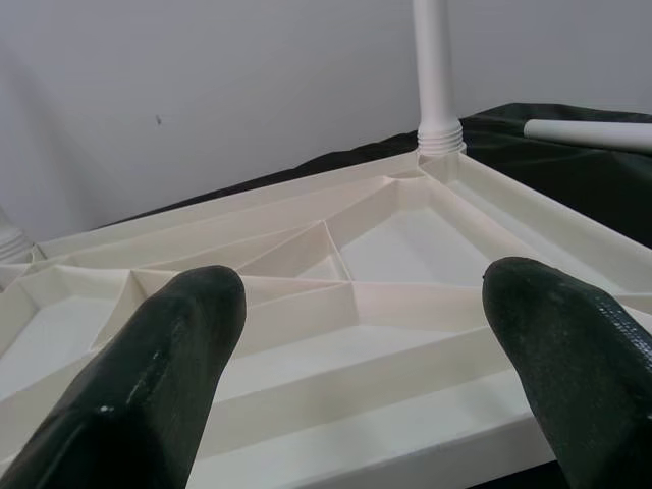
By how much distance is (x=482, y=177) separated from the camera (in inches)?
14.30

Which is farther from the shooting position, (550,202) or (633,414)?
(550,202)

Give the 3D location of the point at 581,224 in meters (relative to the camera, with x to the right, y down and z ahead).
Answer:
(0.140, -0.012, 0.229)

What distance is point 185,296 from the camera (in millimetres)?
76

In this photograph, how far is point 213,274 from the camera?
92mm

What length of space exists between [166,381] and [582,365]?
0.219ft

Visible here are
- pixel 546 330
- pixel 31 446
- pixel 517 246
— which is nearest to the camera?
pixel 31 446

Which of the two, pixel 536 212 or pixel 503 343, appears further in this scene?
pixel 536 212

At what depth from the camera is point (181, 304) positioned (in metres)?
0.073

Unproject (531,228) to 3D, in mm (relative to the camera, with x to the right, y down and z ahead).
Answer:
(135, -11, 276)

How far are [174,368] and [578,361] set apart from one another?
66mm

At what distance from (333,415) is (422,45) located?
1.250ft

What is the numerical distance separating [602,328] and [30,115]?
0.719 m

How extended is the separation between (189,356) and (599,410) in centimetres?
6.7

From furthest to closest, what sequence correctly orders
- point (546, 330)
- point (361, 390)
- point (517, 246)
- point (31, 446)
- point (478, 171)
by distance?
point (478, 171), point (517, 246), point (361, 390), point (546, 330), point (31, 446)

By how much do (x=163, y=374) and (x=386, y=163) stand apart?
15.02 inches

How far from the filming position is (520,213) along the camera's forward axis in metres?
0.291

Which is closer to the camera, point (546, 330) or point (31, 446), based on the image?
point (31, 446)

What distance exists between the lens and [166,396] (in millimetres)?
62

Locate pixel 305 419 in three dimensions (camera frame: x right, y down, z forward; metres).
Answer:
(-0.010, 0.067, 0.158)

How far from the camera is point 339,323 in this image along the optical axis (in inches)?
8.41

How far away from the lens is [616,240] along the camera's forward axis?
206 millimetres

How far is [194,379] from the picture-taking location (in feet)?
0.241
